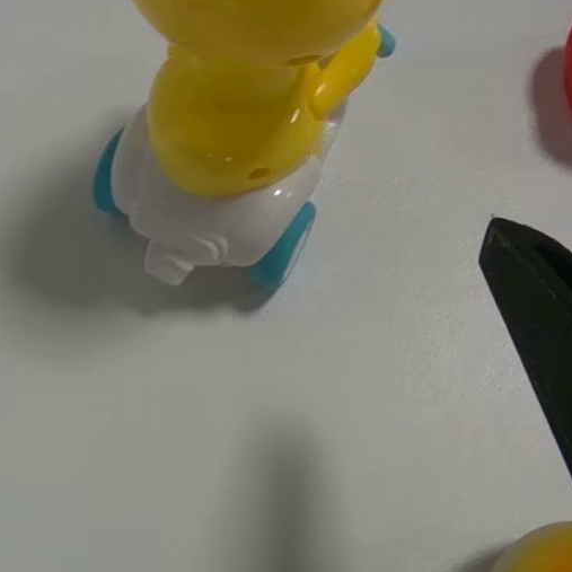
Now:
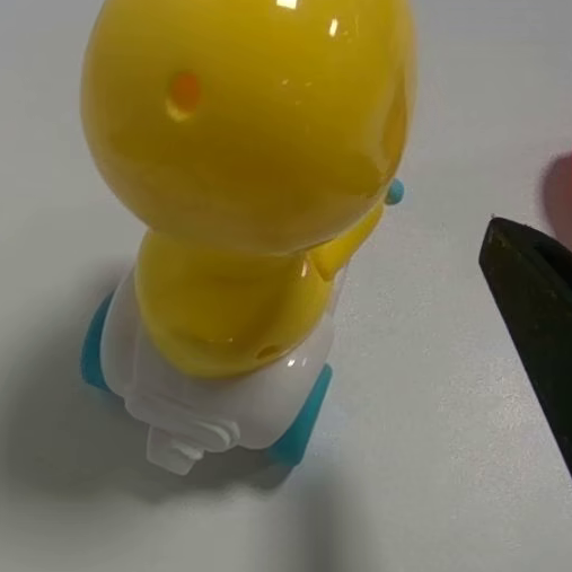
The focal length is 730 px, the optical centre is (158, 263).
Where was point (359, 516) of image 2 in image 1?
[327, 341]
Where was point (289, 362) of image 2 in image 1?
[276, 191]
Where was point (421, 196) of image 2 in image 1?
[420, 75]
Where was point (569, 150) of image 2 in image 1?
[561, 43]
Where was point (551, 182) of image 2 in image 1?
[541, 72]
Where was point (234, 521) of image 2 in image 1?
[216, 337]
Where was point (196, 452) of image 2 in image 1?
[188, 265]
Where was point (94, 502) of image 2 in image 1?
[95, 312]
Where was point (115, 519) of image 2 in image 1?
[112, 327]
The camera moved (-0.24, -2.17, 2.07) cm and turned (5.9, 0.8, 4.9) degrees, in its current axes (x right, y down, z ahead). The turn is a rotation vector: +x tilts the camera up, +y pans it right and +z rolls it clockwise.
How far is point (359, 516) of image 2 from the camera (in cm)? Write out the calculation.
In image 1: (327, 341)
Lens distortion: small
Without the rotation = (327, 341) rotated by (-5.9, -0.8, -4.9) degrees = (328, 403)
Parallax in y = 403 − 516 = -113 px
Pixels from centre = 403 − 263 = 140 px
Depth = (focal length × move down − pixels from centre × move ahead) / parallax = (730 × (-2.17) − 140 × 2.07) / (-113) = (-1584.1 − 289.8) / (-113) = -1873.9 / (-113) = 16.6 cm
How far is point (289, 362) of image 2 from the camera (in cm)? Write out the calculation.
In image 1: (276, 191)
Lens distortion: small
Without the rotation = (276, 191) rotated by (-5.9, -0.8, -4.9) degrees = (262, 257)
Parallax in y = 257 − 362 = -105 px
Pixels from centre = 257 − 263 = -6 px
Depth = (focal length × move down − pixels from centre × move ahead) / parallax = (730 × (-2.17) − (-6) × 2.07) / (-105) = (-1584.1 − (-12.42)) / (-105) = -1571.68 / (-105) = 15.0 cm
